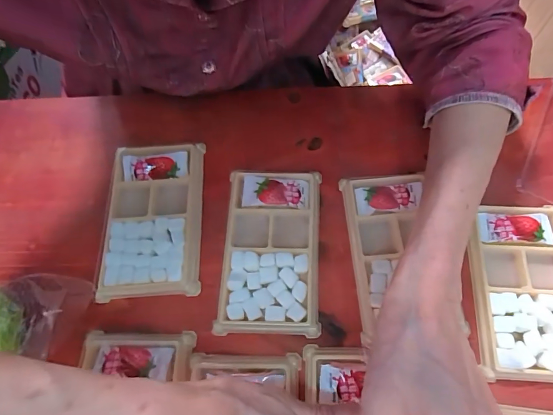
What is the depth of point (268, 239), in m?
0.288
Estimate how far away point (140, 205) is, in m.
0.298
